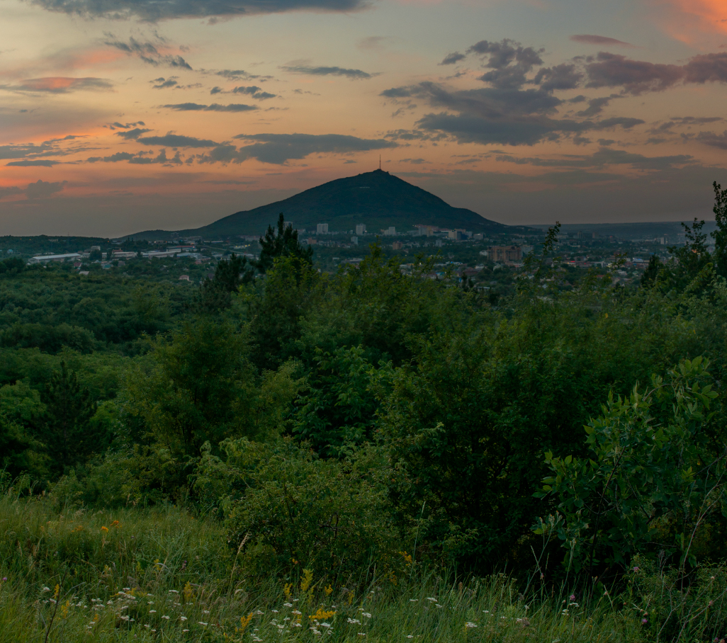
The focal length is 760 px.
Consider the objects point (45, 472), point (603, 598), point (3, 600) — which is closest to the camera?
point (3, 600)

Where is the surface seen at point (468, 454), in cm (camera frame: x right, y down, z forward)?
(110, 141, 863)

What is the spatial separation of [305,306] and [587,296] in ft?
54.7

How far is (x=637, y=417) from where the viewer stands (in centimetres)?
599

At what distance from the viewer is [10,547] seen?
7.15 meters

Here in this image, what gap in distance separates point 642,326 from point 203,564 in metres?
6.78

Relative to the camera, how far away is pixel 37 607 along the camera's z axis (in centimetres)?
423

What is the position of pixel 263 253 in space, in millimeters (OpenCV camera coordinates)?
(-6563, -4452, 48362)

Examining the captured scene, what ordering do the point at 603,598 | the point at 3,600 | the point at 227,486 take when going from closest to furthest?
the point at 3,600 < the point at 603,598 < the point at 227,486

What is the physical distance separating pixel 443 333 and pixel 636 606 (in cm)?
545

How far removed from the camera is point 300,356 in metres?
24.1

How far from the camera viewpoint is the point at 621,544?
6.41 m

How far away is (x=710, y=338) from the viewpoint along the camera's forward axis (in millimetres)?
9438

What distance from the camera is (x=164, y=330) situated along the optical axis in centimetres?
7102

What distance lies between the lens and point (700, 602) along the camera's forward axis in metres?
5.03

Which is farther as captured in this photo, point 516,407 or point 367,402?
point 367,402

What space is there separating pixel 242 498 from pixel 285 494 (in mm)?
667

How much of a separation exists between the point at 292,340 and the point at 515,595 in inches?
754

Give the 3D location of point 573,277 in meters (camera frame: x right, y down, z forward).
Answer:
(3.48, -0.78, 13.17)

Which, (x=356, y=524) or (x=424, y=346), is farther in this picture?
(x=424, y=346)

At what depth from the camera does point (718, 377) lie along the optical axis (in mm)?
8931

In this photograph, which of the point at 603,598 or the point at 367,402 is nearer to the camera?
the point at 603,598

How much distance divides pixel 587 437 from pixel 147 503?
1265 cm
